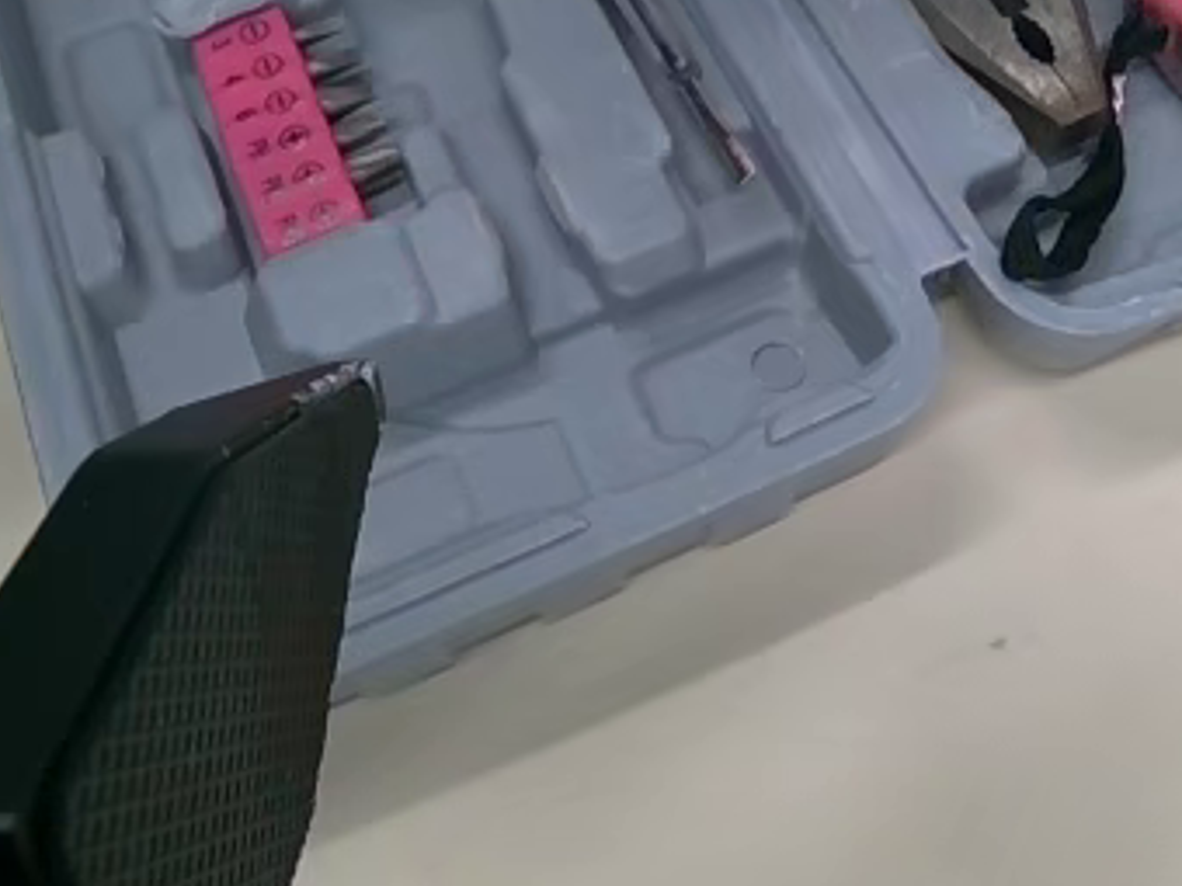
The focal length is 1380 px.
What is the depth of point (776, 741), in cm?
17.9
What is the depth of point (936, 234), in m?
0.201
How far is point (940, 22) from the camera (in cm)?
22.5
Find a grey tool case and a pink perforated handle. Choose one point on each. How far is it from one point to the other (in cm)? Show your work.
Grey tool case: at (641, 352), depth ≈ 20.5 cm
Pink perforated handle: at (300, 196), depth ≈ 20.6 cm
Difference in the image plane ≈ 5.6 cm
Depth difference = 20.6 - 20.5 = 0.1 cm
Distance = √(difference in the image plane² + depth difference²) = √(5.6² + 0.1²) = 5.6 cm
